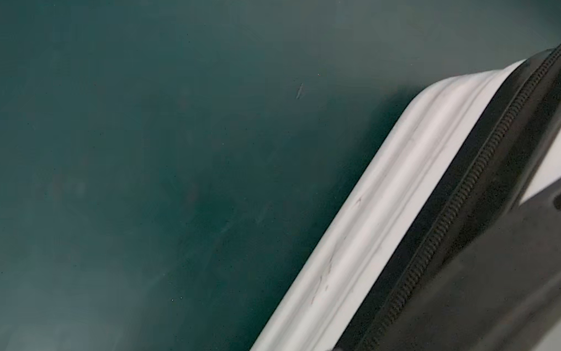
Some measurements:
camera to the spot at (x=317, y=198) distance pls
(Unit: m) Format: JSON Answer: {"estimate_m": 0.243}
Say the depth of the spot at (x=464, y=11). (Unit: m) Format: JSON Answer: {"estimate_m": 0.256}
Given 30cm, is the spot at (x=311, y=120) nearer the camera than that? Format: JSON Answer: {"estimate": true}
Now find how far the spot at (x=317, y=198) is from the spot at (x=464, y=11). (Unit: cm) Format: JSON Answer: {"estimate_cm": 17.4}
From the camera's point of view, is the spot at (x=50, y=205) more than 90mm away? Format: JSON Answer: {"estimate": true}
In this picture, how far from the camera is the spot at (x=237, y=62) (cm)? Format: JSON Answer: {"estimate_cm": 22.7}
